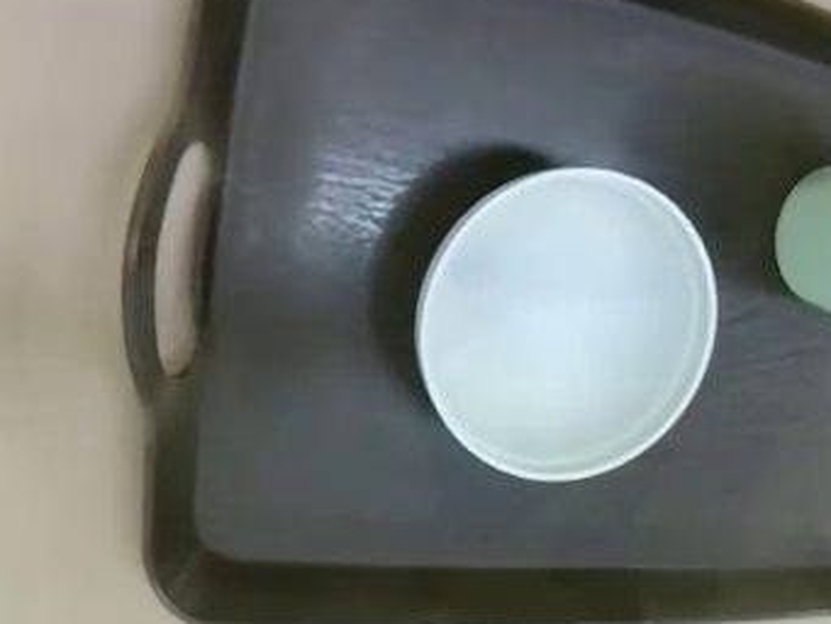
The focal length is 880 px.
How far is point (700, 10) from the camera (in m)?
0.34
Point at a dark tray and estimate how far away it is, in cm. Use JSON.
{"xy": [405, 47], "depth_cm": 31.4}
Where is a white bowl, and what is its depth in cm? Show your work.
Pixel: (569, 301)
Edges: (566, 169), (566, 478)
Size in pixels = 478 − 169 = 309 px
Physical size ≈ 12.6 cm
Distance = focal length × physical size ÷ size in pixels = 880 × 12.6 ÷ 309 = 35.9 cm
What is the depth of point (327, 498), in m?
0.37
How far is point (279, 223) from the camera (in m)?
0.32
